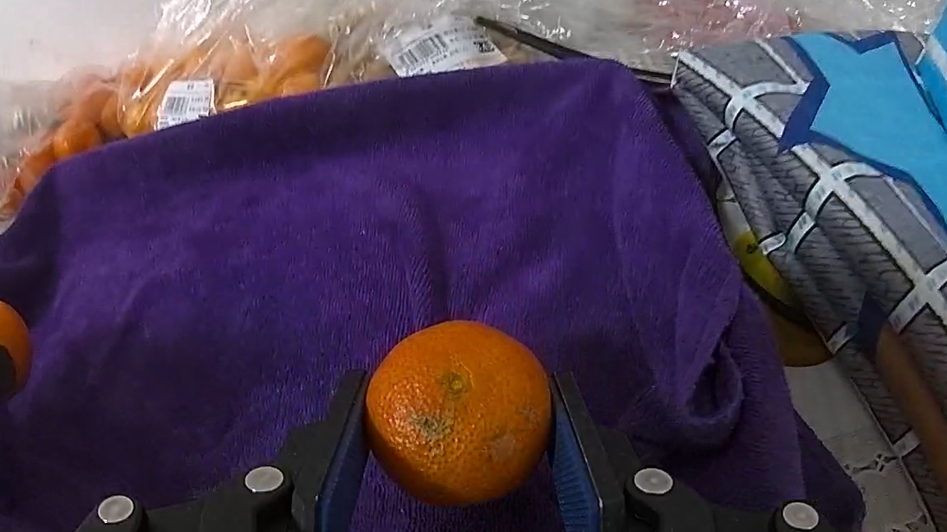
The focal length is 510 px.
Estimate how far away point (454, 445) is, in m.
0.092
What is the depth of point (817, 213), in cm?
12.2
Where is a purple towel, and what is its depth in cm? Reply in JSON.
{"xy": [200, 277], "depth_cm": 19.7}
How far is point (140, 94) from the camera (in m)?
0.291
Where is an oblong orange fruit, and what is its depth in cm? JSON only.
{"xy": [459, 410], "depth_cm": 9.5}
